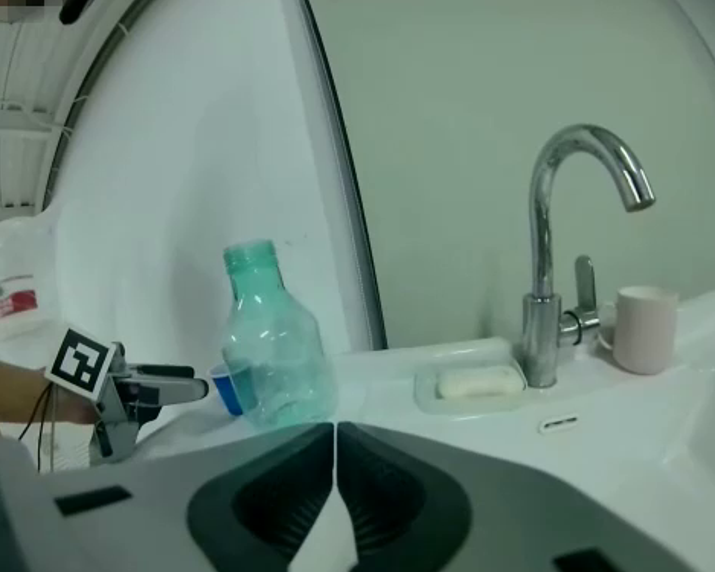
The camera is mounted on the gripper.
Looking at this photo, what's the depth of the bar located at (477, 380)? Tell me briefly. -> 229 mm, roughly.
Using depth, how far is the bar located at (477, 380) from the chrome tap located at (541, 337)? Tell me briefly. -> About 92 mm.
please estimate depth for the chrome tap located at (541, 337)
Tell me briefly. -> That's 227 mm.
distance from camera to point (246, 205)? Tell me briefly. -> Close to 385 mm.
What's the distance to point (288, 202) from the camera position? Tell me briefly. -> 358 mm from the camera.
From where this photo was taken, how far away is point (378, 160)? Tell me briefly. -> It's roughly 448 mm from the lens.
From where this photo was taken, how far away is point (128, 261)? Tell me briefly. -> That's 550 mm.
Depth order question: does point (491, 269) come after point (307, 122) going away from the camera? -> Yes
